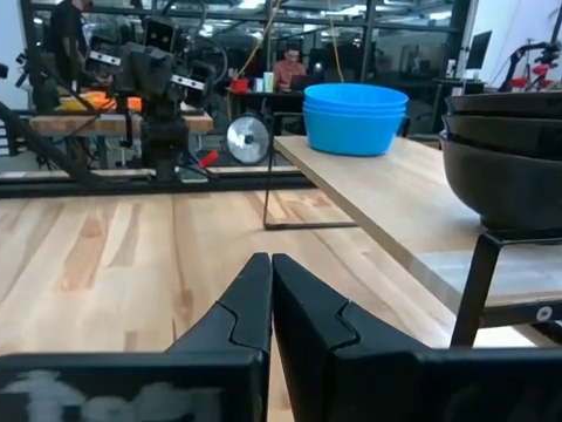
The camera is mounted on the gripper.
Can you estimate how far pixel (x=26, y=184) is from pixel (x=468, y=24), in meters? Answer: 4.356 m.
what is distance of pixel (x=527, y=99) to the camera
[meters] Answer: 0.197 m.
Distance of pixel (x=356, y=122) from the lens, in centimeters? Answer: 41.3 cm.
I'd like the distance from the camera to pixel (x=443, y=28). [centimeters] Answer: 404.6 cm.
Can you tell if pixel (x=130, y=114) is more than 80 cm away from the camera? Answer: Yes.
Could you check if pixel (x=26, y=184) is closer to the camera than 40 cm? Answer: No.
